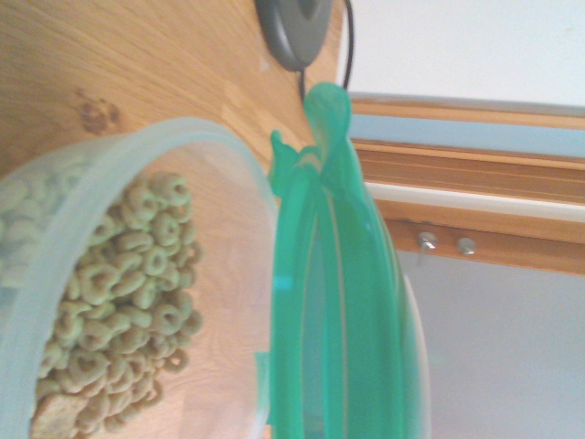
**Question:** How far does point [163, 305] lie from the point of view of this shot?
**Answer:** 260 millimetres

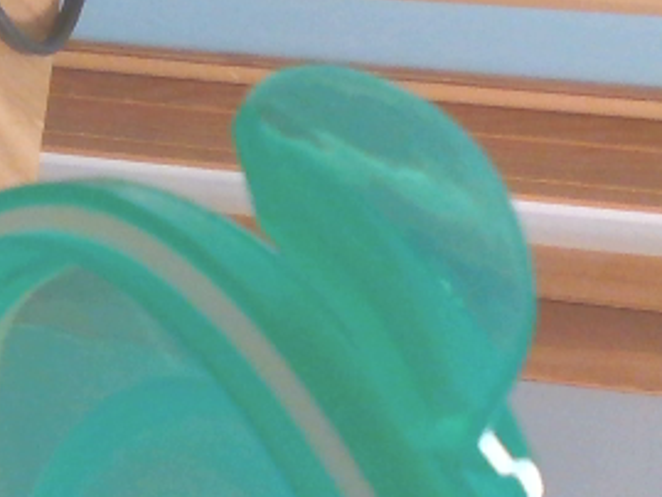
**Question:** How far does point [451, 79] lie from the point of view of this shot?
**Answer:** 1763 millimetres

